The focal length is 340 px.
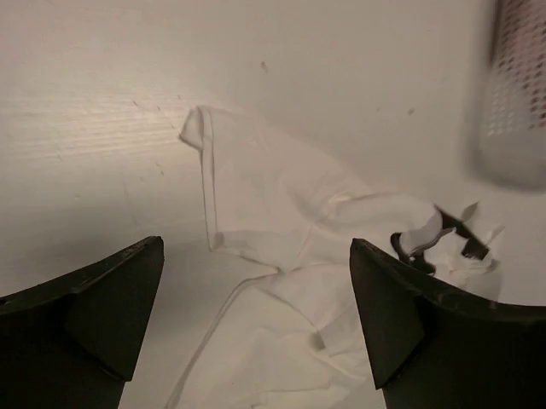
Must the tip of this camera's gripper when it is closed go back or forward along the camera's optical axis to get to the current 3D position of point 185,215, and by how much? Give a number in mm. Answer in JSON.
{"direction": "forward", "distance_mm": 149}

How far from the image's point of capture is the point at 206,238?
0.309 metres

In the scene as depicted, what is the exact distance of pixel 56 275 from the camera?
0.258 m

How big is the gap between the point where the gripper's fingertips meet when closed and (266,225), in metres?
0.187

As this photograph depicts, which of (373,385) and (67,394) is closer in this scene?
(67,394)

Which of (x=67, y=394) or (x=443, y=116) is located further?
(x=443, y=116)

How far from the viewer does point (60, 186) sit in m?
0.253

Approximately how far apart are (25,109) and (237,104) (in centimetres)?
16.5

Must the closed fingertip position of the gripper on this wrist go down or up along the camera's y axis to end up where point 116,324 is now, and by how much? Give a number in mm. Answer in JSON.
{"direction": "down", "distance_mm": 20}

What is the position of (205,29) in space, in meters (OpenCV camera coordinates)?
(-0.053, -0.155, 0.289)

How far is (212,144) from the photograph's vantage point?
30.3 centimetres

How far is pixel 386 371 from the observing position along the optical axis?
103mm

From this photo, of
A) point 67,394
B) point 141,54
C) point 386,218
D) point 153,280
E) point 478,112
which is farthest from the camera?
point 478,112

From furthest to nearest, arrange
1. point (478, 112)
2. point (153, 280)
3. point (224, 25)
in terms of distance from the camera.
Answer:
point (478, 112)
point (224, 25)
point (153, 280)

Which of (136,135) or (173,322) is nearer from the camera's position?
(136,135)

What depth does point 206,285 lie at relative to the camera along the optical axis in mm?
314

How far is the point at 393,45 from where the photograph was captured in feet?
1.274

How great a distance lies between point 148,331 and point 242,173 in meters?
0.166

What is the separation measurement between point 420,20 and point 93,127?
0.390m

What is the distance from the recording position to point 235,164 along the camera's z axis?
314 mm

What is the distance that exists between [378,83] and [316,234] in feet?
0.622

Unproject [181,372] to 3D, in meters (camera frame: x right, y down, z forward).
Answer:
(-0.080, 0.155, 0.311)

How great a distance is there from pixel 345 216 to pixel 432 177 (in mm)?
155

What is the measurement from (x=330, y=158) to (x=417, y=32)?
0.201 meters

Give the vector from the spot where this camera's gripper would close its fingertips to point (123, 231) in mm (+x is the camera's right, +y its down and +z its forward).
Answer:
(-113, 3, 127)

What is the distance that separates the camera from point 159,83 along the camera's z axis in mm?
277

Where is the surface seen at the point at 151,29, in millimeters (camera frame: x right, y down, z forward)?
(-94, -145, 270)
